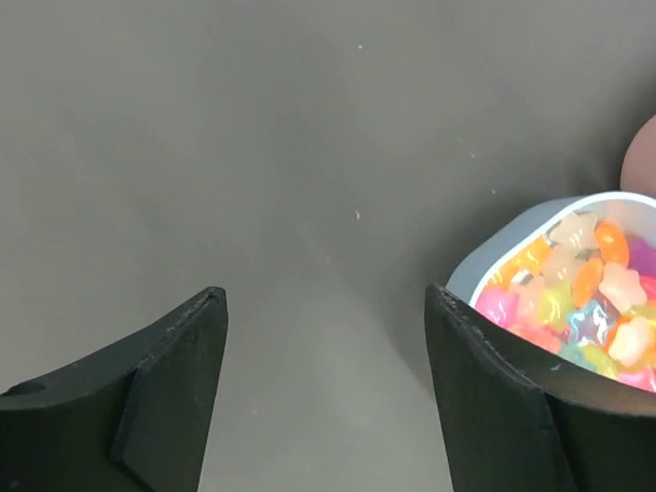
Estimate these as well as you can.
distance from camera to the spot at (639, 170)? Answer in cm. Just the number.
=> 20.4
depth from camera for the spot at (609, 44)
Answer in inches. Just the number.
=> 8.6
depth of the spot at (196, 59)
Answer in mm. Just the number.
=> 207
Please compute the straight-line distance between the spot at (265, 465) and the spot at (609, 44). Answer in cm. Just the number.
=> 24.5
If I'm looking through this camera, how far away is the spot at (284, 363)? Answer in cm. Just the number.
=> 21.7
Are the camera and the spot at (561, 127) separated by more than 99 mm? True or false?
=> True
